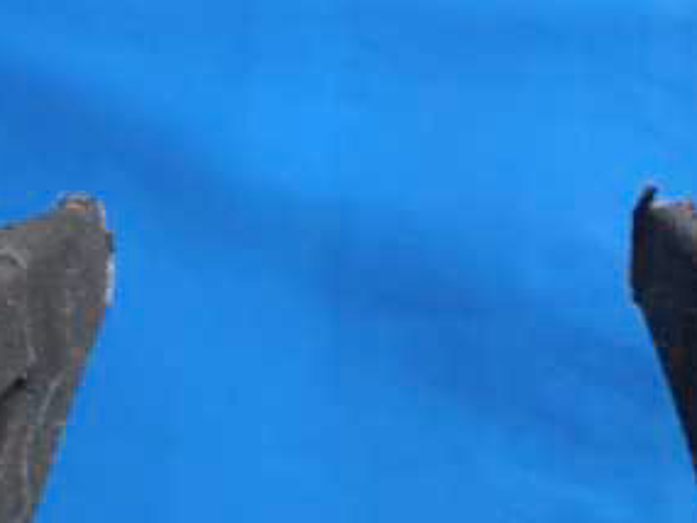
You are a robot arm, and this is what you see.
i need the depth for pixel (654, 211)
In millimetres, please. Its depth is about 160 millimetres.
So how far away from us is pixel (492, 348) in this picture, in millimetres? Close to 347 millimetres.
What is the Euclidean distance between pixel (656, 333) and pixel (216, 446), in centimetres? roughly 18.9 centimetres
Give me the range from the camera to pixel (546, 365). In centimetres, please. Pixel (546, 365) sits about 34.6 centimetres away.
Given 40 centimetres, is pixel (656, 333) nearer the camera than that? Yes.
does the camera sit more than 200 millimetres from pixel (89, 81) Yes.
